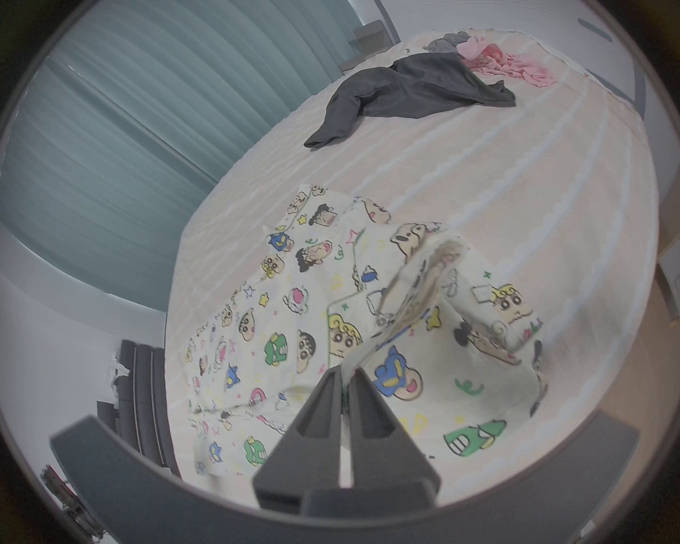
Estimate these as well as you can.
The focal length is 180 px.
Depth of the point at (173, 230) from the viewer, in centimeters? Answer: Maybe 123.0 cm.
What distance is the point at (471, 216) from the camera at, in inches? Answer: Roughly 7.2 in.
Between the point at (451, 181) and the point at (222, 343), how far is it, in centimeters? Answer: That's roughly 47.1 cm.
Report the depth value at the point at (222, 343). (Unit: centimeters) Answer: I'd say 30.7 cm.
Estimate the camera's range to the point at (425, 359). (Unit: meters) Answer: The camera is 0.137 m from the point at (425, 359).
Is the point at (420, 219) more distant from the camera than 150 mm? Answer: yes
